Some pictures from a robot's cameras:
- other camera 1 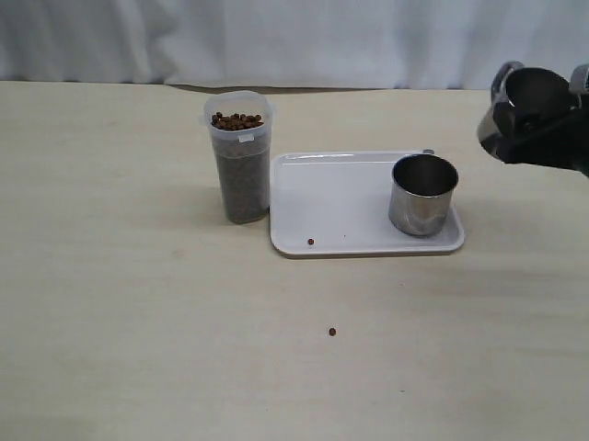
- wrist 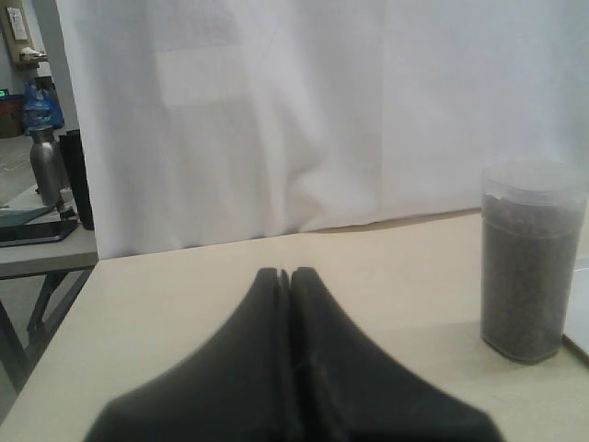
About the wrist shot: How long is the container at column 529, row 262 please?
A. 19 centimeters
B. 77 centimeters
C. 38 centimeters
A

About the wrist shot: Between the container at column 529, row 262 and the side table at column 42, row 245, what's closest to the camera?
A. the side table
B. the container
B

